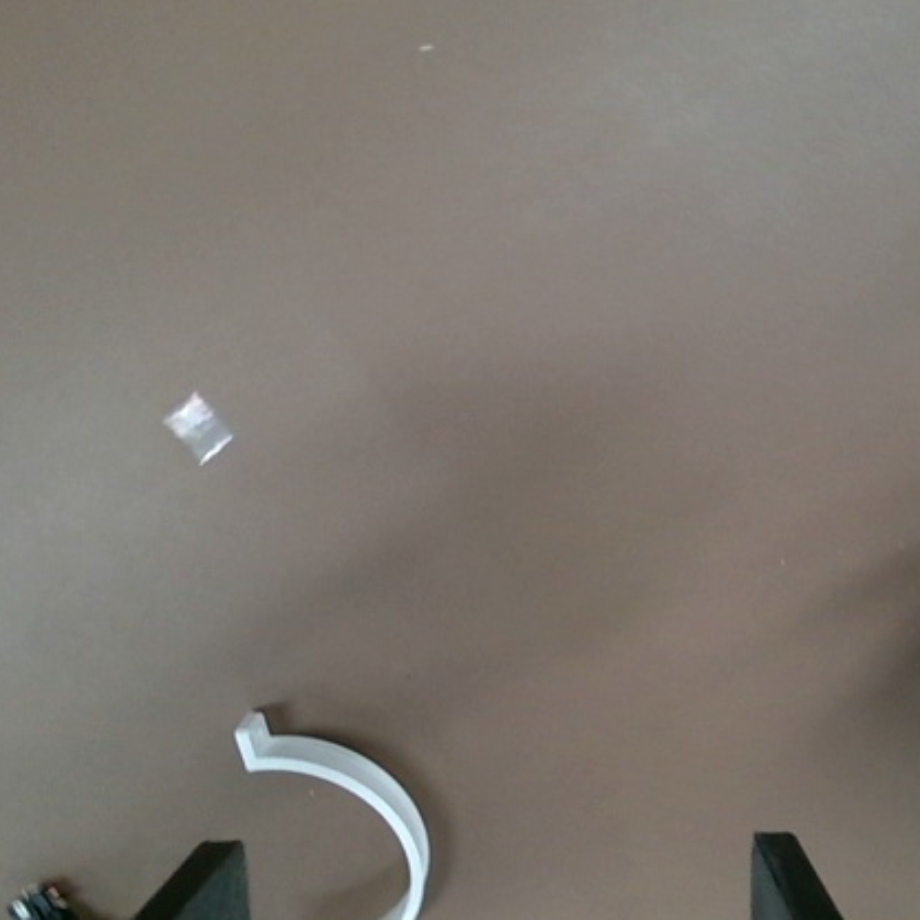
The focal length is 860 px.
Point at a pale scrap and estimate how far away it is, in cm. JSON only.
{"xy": [195, 431], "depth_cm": 44.1}
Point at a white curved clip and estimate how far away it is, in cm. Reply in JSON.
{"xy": [415, 846], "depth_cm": 49.9}
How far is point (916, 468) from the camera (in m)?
0.44
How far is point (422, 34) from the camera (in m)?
0.38
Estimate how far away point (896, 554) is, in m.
0.45
